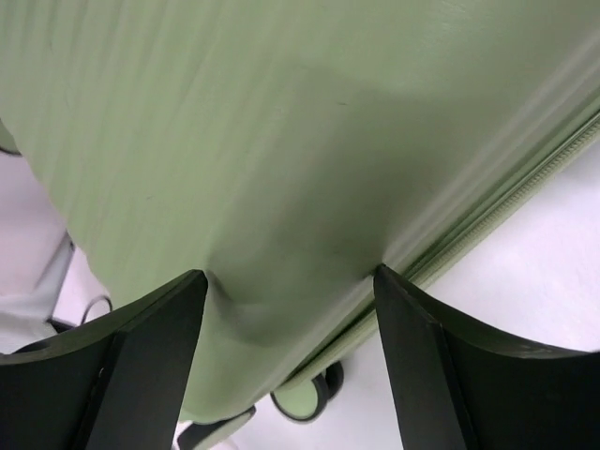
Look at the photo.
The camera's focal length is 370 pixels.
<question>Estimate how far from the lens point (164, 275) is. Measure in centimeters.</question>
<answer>18.2 cm</answer>
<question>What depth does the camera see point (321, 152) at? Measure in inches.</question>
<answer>5.1 in</answer>
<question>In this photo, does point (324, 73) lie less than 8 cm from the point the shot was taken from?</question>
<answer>nope</answer>
